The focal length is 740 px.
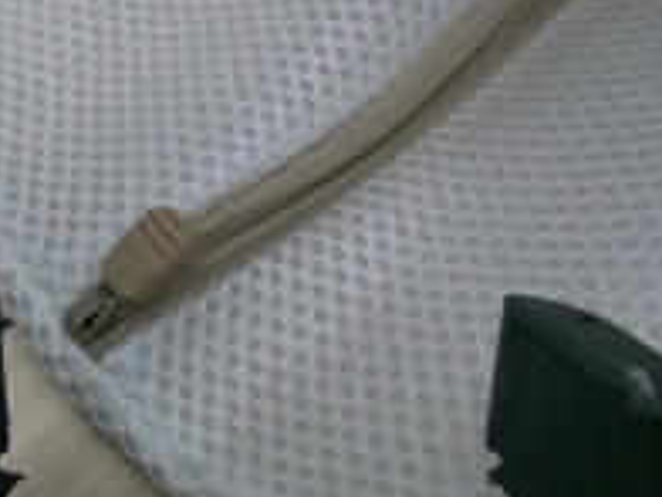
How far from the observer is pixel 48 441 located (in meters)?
0.116

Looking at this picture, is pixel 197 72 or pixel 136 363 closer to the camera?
pixel 136 363

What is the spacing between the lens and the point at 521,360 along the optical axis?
0.293 feet

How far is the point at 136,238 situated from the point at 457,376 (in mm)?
62

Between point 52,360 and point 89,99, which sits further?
point 89,99

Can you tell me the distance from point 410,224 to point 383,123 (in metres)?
0.023

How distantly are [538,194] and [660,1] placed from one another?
0.060 m

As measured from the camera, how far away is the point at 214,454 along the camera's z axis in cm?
12.0

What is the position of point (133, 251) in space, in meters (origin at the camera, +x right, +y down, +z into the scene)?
(-0.035, 0.001, 0.128)

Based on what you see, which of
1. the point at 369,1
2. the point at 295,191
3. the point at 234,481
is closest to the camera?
the point at 234,481

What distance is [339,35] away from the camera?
0.164 meters

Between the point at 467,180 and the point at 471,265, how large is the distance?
0.75 inches

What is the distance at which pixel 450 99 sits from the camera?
6.41 inches

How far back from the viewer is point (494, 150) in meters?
0.159

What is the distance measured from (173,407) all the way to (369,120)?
7.1 centimetres

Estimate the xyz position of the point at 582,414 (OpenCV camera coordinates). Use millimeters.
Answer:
(26, 17, 82)

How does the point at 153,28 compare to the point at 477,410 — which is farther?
the point at 153,28

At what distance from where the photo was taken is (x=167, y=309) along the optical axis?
12.9 cm

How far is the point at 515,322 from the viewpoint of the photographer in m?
0.091

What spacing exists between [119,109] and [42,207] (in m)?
0.027

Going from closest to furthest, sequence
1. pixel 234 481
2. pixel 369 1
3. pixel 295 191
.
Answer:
pixel 234 481 → pixel 295 191 → pixel 369 1

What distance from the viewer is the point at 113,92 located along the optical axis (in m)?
0.149

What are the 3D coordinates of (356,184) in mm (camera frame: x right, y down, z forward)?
(4, -13, 150)
